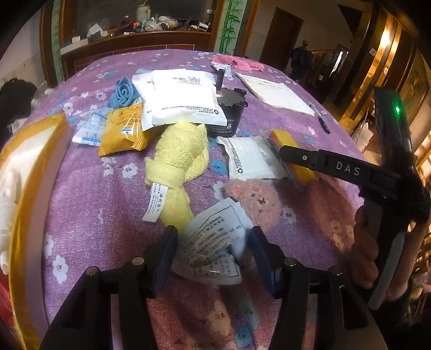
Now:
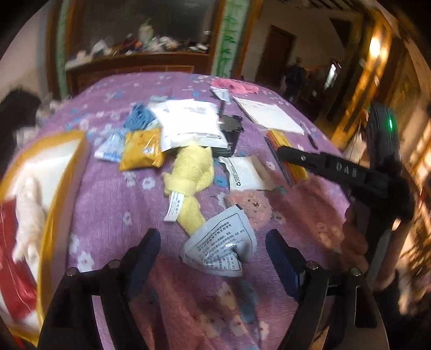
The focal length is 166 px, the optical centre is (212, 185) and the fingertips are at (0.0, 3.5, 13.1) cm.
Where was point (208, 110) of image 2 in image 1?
[203, 81]
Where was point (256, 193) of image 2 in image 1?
[262, 183]
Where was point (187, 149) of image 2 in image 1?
[174, 126]
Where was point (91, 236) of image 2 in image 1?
[65, 237]
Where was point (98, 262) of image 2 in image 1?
[72, 268]
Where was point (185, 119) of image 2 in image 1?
[174, 92]
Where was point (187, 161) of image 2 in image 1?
[173, 142]
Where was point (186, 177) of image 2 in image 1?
[170, 163]
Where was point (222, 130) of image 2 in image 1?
[220, 103]
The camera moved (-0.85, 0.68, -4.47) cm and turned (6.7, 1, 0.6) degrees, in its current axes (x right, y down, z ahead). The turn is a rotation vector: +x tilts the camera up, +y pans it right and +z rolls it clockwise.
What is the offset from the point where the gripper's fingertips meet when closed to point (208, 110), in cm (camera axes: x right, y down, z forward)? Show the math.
In image 1: (203, 81)
Lens distortion: too large to triangulate
Depth ≈ 22.8 cm
Right of the camera ≈ -0.7 cm
Down from the camera ≈ -11.2 cm
Offset = (right, down, depth) − fingertips = (-0.7, -11.2, 22.8) − (0.0, 3.5, 13.1) = (-0.7, -14.7, 9.7) cm
Would closing now pinch that exact spot? no
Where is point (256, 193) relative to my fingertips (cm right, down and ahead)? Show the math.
In image 1: (262, 183)
Lens distortion: small
Without the rotation = (262, 183) rotated by (-6.7, -1, -0.6) degrees = (259, 202)
Disparity in y = 202 − 193 = 9 px, too small to triangulate
Depth ≈ 19.3 cm
Right of the camera ≈ 5.3 cm
Down from the camera ≈ 0.9 cm
Offset = (right, down, depth) − fingertips = (5.3, 0.9, 19.3) − (0.0, 3.5, 13.1) = (5.3, -2.6, 6.2) cm
Would closing now pinch that exact spot? no
